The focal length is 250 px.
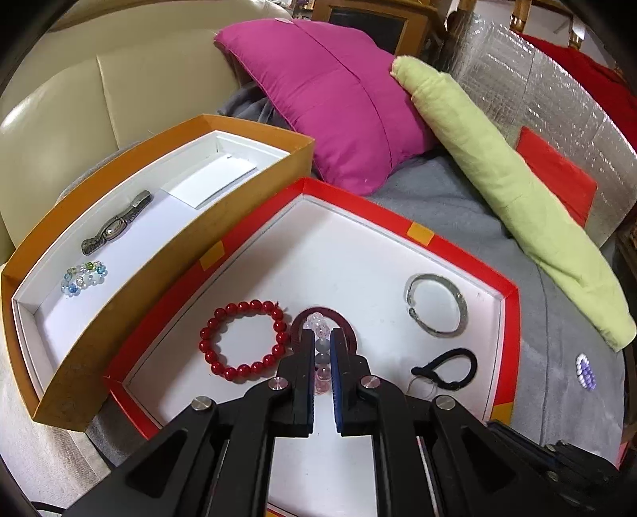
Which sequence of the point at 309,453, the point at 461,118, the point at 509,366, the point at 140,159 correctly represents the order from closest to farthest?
the point at 309,453 < the point at 509,366 < the point at 140,159 < the point at 461,118

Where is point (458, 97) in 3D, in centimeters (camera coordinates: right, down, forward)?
(21.5, -27.1, 25.7)

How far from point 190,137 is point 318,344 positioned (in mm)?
332

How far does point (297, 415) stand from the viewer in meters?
0.070

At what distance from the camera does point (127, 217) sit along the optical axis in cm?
20.4

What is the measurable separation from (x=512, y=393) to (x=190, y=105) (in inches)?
20.78

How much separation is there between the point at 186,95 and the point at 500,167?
0.508 meters

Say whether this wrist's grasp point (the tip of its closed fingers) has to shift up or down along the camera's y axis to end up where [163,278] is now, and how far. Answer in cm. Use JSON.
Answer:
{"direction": "up", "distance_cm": 3.1}

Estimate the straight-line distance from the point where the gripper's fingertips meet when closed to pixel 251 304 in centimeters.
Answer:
6.6

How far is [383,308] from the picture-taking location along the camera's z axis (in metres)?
0.193

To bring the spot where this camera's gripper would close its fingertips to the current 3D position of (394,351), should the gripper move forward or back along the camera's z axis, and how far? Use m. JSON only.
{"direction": "forward", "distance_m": 0.041}

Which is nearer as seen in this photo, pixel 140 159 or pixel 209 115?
pixel 140 159

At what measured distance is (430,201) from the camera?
0.962 feet

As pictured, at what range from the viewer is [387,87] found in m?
0.288

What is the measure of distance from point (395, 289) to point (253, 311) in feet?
0.395

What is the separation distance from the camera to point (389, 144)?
31.0cm

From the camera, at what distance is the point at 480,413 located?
145mm

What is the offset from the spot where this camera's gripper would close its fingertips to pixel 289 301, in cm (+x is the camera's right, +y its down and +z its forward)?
(-2.2, -1.3, 5.6)

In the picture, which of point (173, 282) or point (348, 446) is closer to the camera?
point (348, 446)

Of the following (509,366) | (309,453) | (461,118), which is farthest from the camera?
(461,118)

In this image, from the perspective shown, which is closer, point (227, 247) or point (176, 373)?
point (176, 373)

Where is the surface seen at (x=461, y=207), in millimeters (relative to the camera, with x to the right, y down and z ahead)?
(215, -99, 312)

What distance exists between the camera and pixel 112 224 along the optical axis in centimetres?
19.2

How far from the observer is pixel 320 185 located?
0.810 ft

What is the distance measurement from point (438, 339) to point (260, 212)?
19.0cm

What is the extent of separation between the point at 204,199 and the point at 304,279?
14.7 cm

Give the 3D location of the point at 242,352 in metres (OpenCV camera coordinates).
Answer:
(-0.052, 0.055, 0.157)
